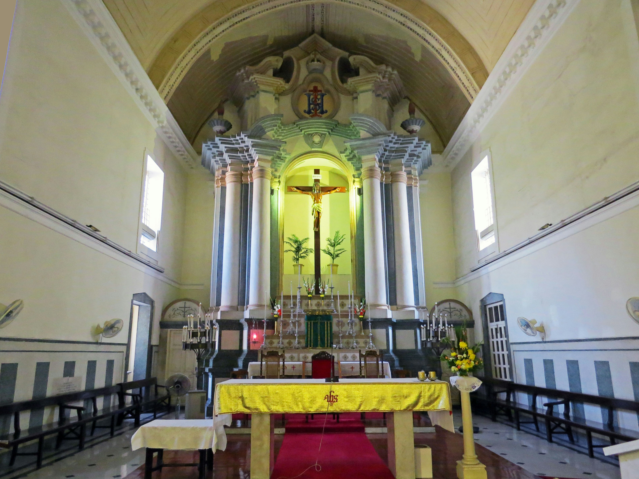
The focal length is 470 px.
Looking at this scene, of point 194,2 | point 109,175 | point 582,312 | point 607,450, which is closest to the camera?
point 607,450

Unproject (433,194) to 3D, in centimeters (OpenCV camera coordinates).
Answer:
(376, -150, 1558)

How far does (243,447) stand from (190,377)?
6246mm

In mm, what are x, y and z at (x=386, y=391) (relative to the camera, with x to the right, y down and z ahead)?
(827, 1874, 5809)

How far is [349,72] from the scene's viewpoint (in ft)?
50.8

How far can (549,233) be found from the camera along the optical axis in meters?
8.90

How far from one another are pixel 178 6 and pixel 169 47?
3.32ft

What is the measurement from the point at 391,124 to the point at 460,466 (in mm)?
11787

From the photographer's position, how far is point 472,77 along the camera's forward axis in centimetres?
1201

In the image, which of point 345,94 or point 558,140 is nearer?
point 558,140

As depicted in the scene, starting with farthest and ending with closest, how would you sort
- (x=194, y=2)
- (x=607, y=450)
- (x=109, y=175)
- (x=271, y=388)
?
(x=194, y=2) > (x=109, y=175) > (x=271, y=388) > (x=607, y=450)

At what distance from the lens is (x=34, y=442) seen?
7551 millimetres

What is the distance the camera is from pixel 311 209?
50.8 feet

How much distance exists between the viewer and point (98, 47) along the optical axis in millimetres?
9449

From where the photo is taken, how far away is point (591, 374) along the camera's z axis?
7.68 metres

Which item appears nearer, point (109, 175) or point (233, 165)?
point (109, 175)

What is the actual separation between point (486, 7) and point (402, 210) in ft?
18.3

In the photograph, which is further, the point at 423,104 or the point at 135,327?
the point at 423,104

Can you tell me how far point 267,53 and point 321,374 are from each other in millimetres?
11362

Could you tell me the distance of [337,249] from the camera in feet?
49.6

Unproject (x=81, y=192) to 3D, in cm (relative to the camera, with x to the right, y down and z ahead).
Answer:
(-445, -88, 884)

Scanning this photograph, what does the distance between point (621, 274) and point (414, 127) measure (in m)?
8.34

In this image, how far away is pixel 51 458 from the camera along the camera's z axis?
22.9 feet
